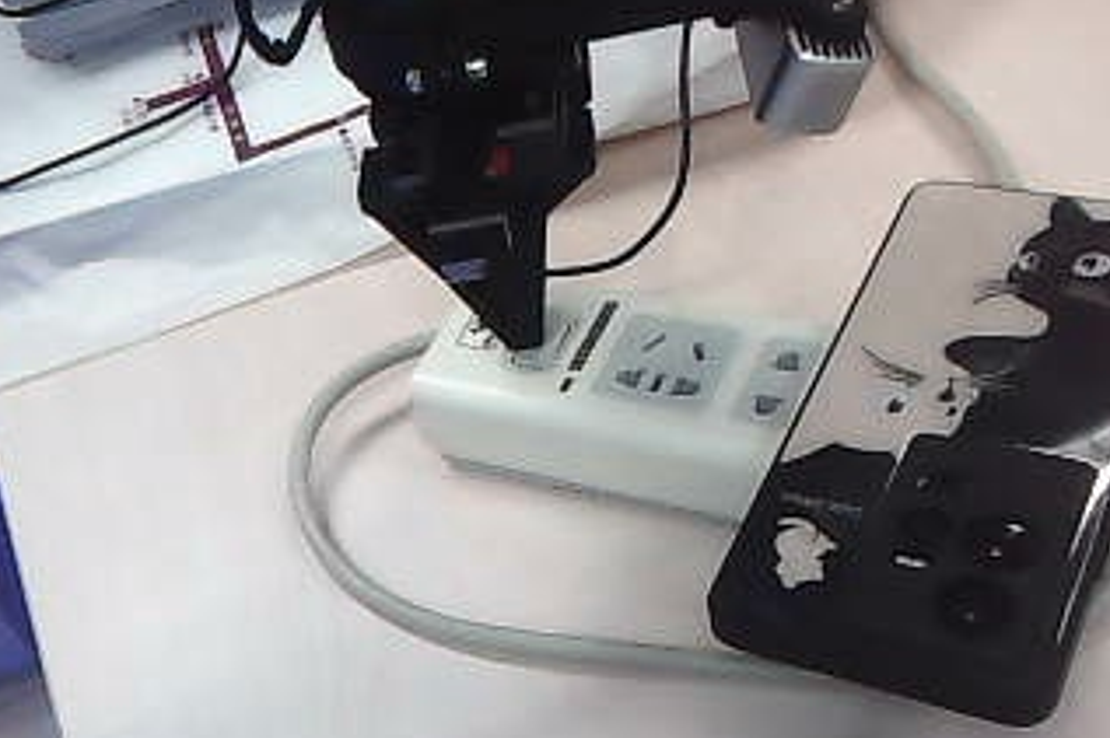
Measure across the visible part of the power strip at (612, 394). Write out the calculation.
Actual size ≈ 5.9 cm
Endpoints: (593, 489), (633, 298)
Apparent size = √((633 - 593)² + (489 - 298)²) = 195 px
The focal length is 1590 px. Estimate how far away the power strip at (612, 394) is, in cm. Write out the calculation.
Depth = focal length × actual size / apparent size = 1590 × 5.9 / 195 = 48.1 cm
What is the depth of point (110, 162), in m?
0.605
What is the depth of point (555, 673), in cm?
43.3
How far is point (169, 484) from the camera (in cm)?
51.8
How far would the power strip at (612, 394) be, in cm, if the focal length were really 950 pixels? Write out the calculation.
Depth = focal length × actual size / apparent size = 950 × 5.9 / 195 = 28.7 cm
